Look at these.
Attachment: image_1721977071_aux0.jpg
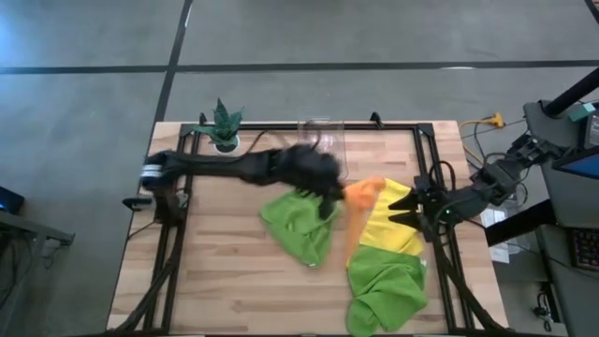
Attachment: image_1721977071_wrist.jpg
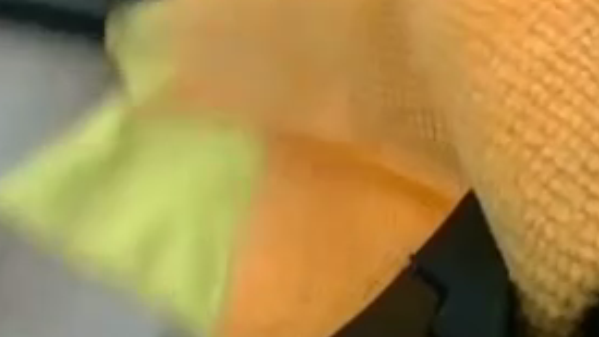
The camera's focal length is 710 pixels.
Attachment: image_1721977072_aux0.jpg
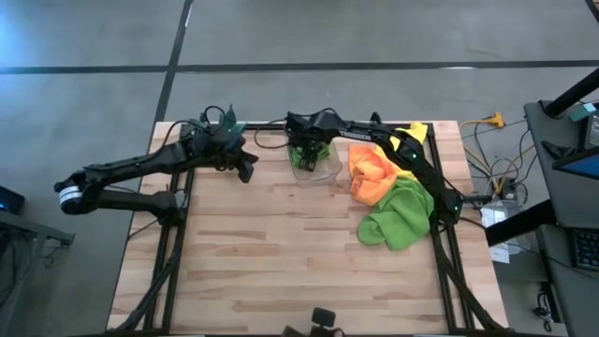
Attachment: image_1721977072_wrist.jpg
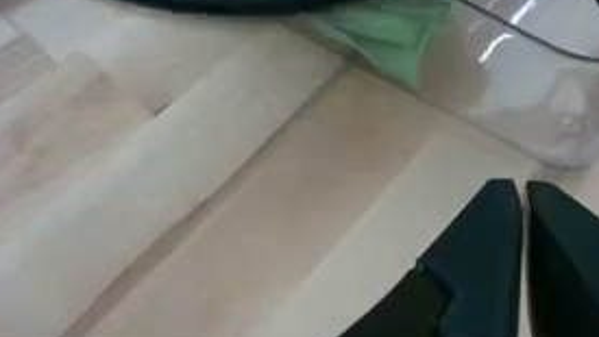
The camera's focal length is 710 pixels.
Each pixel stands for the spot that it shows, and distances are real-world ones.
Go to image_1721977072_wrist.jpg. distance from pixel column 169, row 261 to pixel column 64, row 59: 9 centimeters
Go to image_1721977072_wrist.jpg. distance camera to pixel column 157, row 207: 28 centimeters
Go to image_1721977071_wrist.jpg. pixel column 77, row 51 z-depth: 50 centimeters
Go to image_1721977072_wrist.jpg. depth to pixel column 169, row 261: 27 centimeters
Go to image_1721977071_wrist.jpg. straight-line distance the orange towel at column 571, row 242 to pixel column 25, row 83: 45 centimeters
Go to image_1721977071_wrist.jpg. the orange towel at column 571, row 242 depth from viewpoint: 7 centimeters
